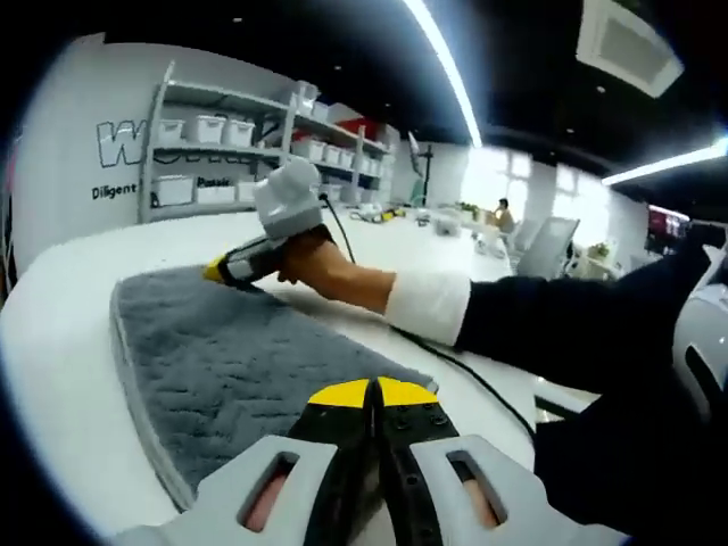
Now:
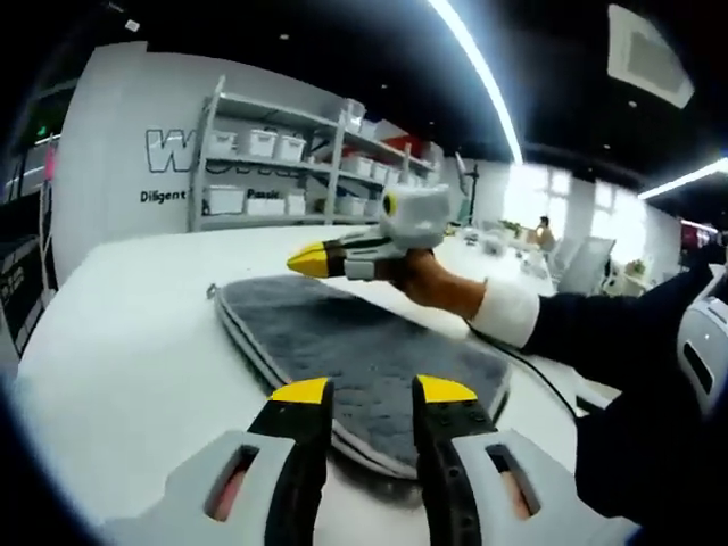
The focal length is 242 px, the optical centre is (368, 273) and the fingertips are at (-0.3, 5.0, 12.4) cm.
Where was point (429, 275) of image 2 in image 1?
[318, 268]
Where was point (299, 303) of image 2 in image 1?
[189, 298]
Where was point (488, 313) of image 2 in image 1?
[401, 307]
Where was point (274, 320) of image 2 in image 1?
[154, 319]
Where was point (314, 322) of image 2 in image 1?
[197, 321]
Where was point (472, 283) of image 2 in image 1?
[376, 274]
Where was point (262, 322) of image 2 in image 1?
[140, 321]
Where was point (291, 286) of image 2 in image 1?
[188, 279]
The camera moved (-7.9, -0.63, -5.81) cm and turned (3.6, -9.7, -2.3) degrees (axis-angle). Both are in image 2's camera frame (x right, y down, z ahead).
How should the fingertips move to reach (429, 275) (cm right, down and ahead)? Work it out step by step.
Same point in image 1: (318, 268)
Lens distortion: small
Corrected for the turn = (318, 268) rotated by (-3.6, 9.7, 2.3) degrees = (360, 282)
Shift in x = 360 - 429 = -69 px
Pixels from centre = 360 - 368 = -8 px
Depth = (focal length · move right - pixels from centre · move ahead) / shift = (242 · (-7.9) - (-8) · (-5.81)) / (-69) = (-1911.8 - 46.48) / (-69) = -1958.28 / (-69) = 28.4 cm
Right of the camera ≈ 7.3 cm
Down from the camera ≈ 0.3 cm
From the fingertips = (right, down, depth) - fingertips = (7.3, 0.3, 28.4) - (-0.3, 5.0, 12.4) = (7.6, -4.7, 16.0) cm
Between the fingers? no
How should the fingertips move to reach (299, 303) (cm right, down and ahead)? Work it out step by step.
Same point in image 1: (189, 298)
Lens distortion: too large to triangulate
Depth by eye ≈ 29.6 cm
Right of the camera ≈ -8.7 cm
Down from the camera ≈ 3.8 cm
From the fingertips = (right, down, depth) - fingertips = (-8.7, 3.8, 29.6) - (-0.3, 5.0, 12.4) = (-8.4, -1.2, 17.2) cm
Between the fingers? no
